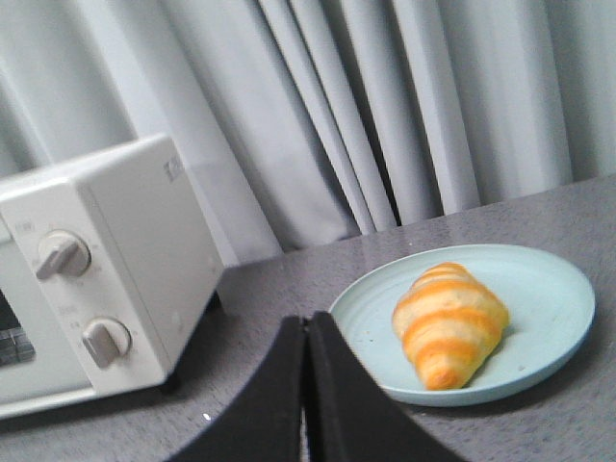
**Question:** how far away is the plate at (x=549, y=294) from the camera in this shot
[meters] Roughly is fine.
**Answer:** 0.38 meters.

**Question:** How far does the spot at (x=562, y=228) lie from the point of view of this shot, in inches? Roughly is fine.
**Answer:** 19 inches.

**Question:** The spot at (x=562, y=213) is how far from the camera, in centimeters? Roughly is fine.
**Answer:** 52 centimeters.

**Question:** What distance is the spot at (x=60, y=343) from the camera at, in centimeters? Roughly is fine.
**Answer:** 39 centimeters.

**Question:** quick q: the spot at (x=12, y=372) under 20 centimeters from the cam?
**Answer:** No.

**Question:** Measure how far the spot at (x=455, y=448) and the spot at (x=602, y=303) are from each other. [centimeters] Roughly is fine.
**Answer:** 17 centimeters.

